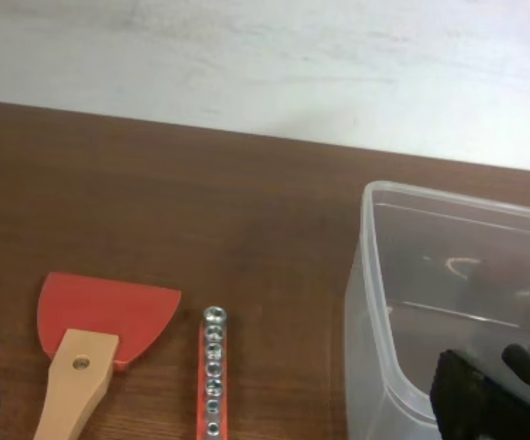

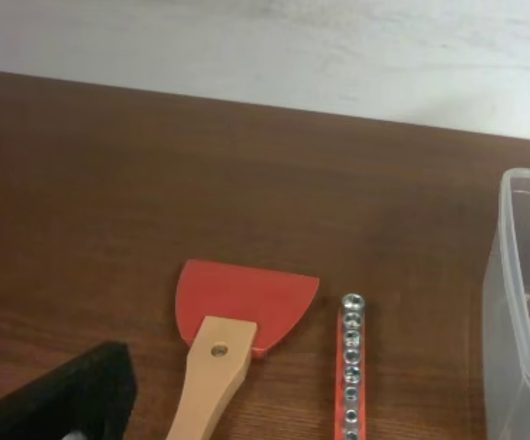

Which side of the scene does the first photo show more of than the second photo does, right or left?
right

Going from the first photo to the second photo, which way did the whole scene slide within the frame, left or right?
right

